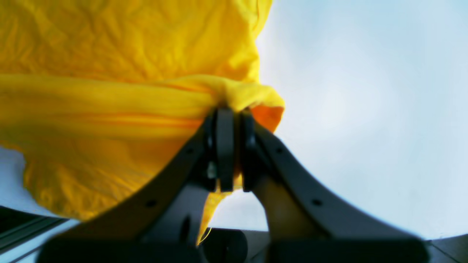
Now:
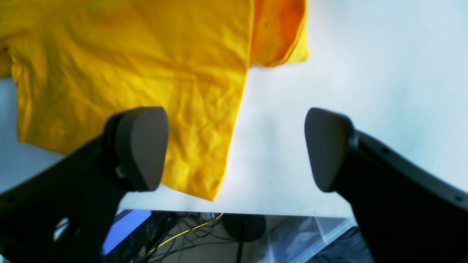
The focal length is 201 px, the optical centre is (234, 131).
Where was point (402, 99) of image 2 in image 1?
[365, 139]
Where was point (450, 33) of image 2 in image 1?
[397, 94]
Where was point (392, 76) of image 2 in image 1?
[357, 121]
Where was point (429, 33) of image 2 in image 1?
[382, 92]
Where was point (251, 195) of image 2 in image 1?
[247, 212]
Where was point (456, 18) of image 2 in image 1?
[401, 84]
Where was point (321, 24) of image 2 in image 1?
[307, 80]
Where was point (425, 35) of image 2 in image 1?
[380, 94]
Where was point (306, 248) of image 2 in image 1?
out of view
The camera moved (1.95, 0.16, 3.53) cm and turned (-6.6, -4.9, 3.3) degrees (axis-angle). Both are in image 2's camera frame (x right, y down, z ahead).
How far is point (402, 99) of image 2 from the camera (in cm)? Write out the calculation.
Same point in image 1: (365, 139)
Lens distortion: small
Without the rotation = (365, 139) rotated by (6.6, 4.9, -3.3) degrees = (391, 107)
Disparity in x = 391 - 402 = -11 px
Pixels from centre = 391 - 234 = 157 px
Depth = (focal length × move right - pixels from centre × move ahead) / disparity = (201 × 1.95 - 157 × 3.53) / (-11) = (391.95 - 554.21) / (-11) = -162.26 / (-11) = 14.8 cm
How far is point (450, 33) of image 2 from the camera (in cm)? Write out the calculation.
Same point in image 1: (397, 94)
Lens distortion: too large to triangulate
Depth ≈ 13.0 cm
